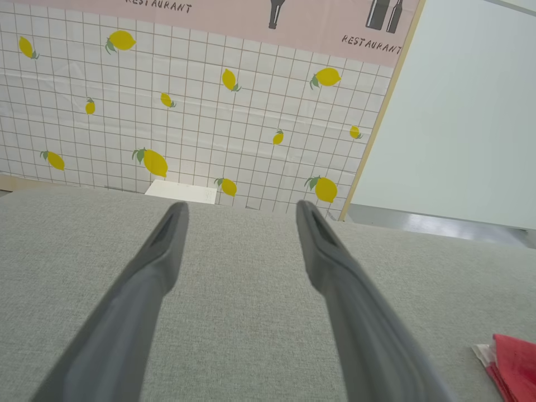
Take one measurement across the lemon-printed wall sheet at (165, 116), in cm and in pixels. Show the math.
Physical size ≈ 46.5 cm
Edges: (157, 178), (179, 26)
Apparent size = sqrt((179 - 157)^2 + (178 - 26)^2) = 154 px
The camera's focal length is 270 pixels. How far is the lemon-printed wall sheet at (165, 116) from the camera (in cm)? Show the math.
Depth = focal length * physical size / apparent size = 270 * 46.5 / 154 = 81.5 cm
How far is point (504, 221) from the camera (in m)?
1.193
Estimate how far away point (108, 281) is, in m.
0.256
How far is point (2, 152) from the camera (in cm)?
91.0
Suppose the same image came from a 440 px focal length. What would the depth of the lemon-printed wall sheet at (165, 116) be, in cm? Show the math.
Depth = focal length * physical size / apparent size = 440 * 46.5 / 154 = 132.9 cm
